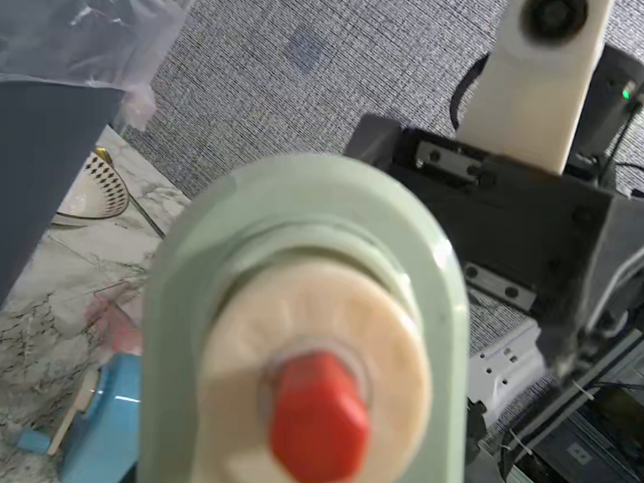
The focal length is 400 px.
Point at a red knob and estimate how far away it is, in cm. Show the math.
Pixel: (315, 436)
Endpoints: (271, 418), (369, 418)
Size in pixels = 369 − 271 = 98 px
Real size ≈ 1.3 cm
Distance = focal length × real size / size in pixels = 400 × 1.3 / 98 = 5.3 cm
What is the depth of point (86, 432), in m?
0.257
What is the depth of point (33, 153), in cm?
19.1
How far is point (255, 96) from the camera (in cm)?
78.7
